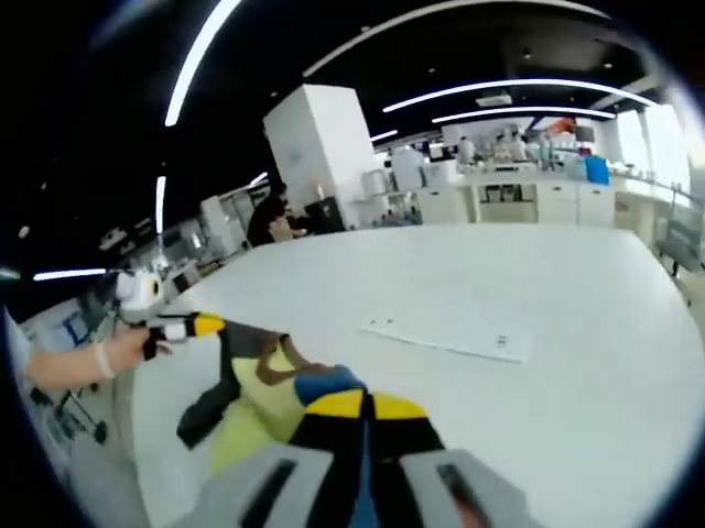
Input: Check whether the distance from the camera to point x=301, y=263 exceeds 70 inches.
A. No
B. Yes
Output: A
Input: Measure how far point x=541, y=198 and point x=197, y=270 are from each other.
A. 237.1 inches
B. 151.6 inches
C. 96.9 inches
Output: A
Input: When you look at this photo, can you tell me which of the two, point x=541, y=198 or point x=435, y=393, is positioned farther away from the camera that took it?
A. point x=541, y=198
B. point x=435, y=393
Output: A
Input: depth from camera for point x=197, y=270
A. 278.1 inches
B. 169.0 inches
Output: B
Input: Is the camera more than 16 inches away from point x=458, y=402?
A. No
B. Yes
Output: A
